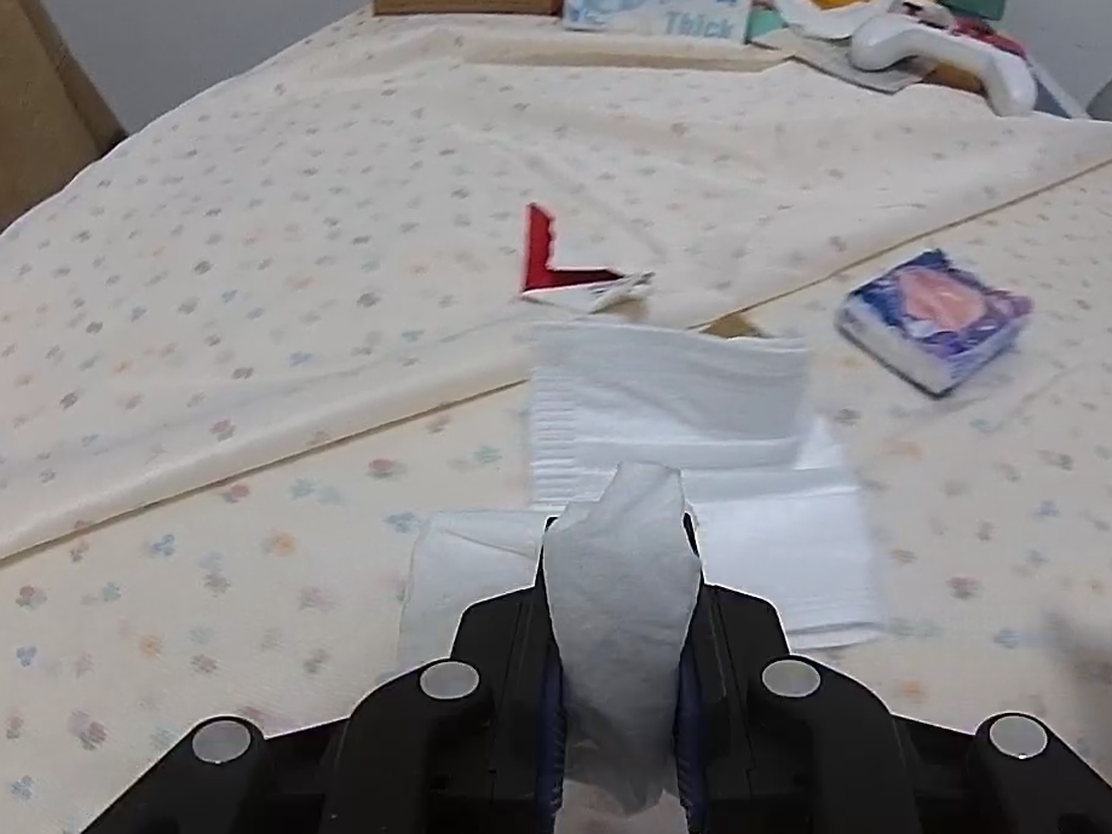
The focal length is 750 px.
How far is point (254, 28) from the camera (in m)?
1.117
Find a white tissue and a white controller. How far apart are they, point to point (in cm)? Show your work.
White tissue: pixel (622, 573), depth ≈ 8.7 cm
White controller: pixel (891, 38), depth ≈ 51.8 cm
Offset in the image plane ≈ 34.8 cm
Depth offset = 51.8 - 8.7 = 43.1 cm
Distance = sqrt(offset in the image plane^2 + depth offset^2) = sqrt(34.8^2 + 43.1^2) = 55.4 cm
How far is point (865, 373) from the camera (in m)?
0.265
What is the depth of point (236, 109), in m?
0.414
